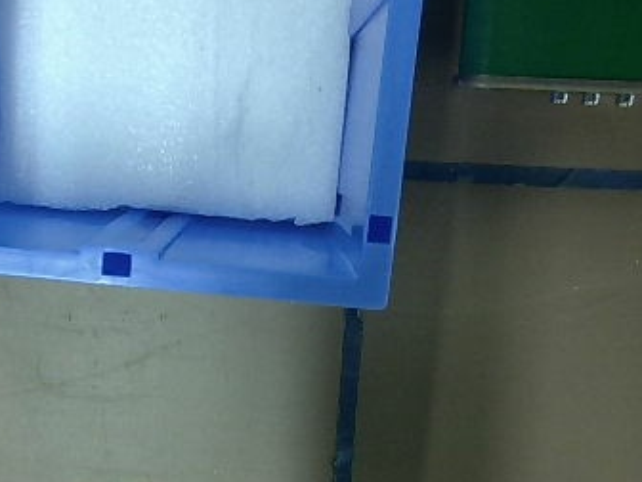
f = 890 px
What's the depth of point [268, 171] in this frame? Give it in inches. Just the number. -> 16.6
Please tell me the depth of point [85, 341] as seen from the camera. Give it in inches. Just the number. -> 18.1
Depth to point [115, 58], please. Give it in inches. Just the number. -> 16.2
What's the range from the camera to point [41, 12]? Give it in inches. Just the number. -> 16.0
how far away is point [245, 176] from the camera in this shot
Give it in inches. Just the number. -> 16.6
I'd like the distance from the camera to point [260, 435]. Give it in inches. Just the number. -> 18.5
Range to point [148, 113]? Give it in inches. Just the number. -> 16.3
